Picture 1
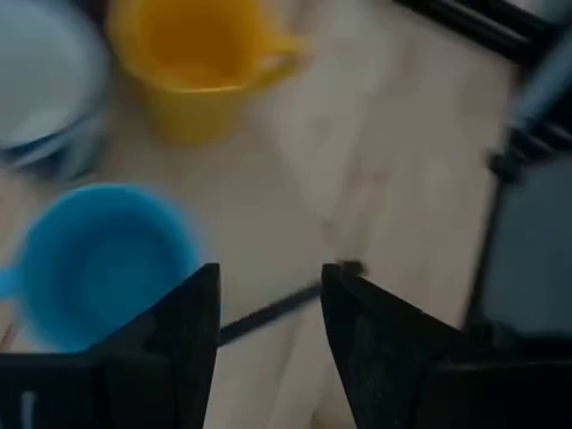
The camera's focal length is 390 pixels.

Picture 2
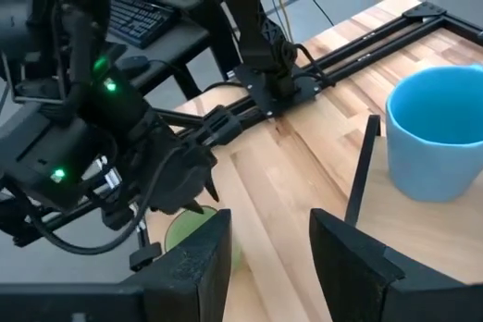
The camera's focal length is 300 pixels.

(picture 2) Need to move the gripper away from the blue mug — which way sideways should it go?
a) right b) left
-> b)
